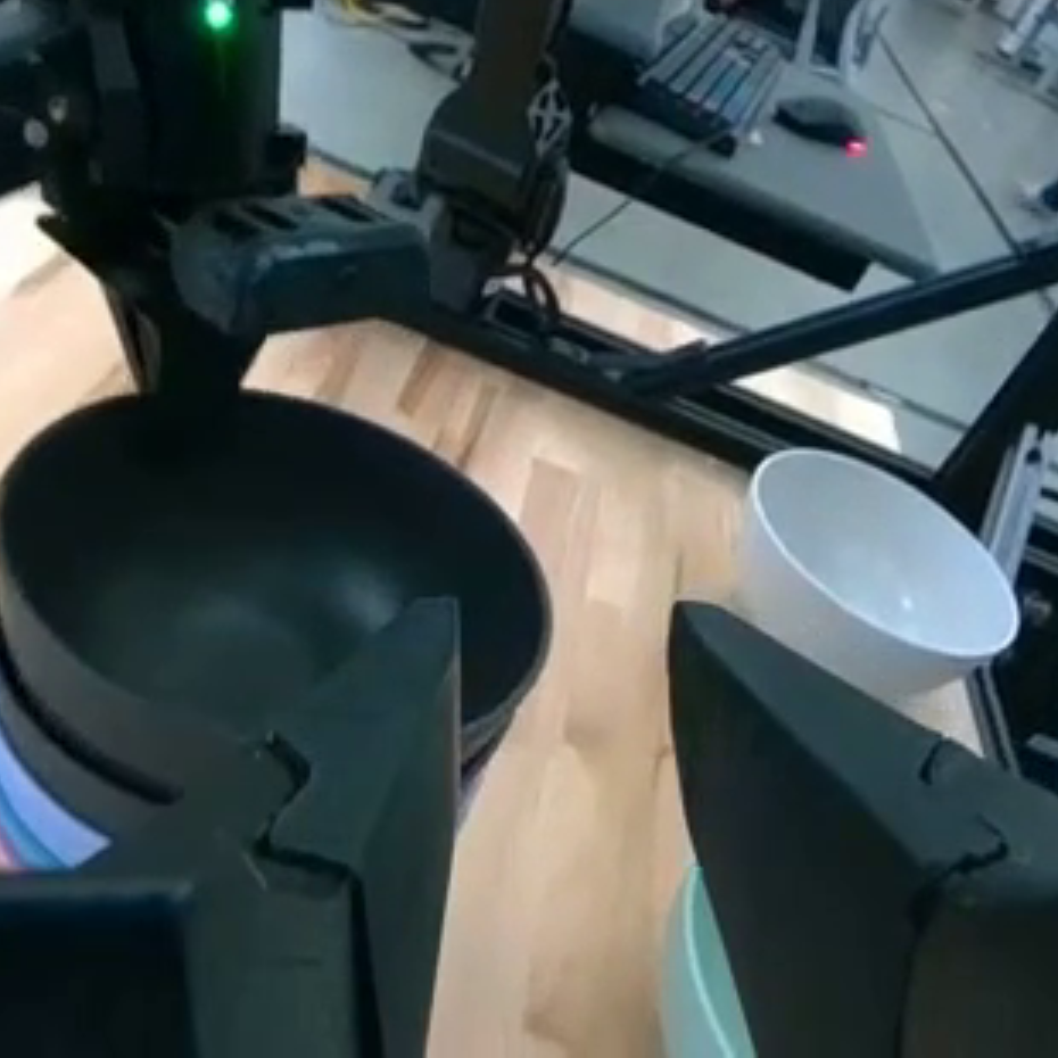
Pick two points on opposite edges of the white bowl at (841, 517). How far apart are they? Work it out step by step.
Real span ≈ 14.3 cm
Edges: (745, 508), (998, 650)
Span in pixels = sqrt((998 - 745)^2 + (650 - 508)^2) = 290 px
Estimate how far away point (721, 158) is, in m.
0.976
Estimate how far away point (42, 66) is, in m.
0.255
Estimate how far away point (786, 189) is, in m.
0.970
